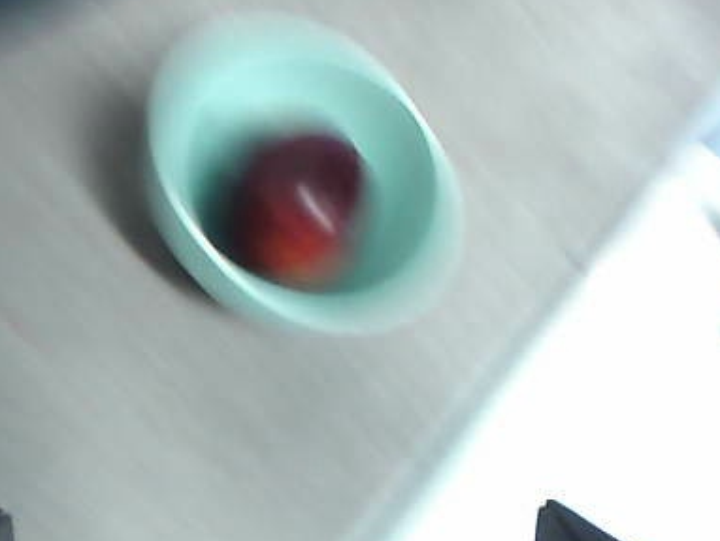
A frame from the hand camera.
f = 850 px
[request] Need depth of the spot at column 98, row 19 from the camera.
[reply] 36.2 centimetres
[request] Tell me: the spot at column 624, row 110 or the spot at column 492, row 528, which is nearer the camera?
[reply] The spot at column 492, row 528
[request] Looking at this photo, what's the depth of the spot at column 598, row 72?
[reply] 52.6 centimetres
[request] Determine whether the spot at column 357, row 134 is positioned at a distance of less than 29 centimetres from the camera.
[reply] Nope
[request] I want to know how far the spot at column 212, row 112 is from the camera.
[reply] 34.4 centimetres
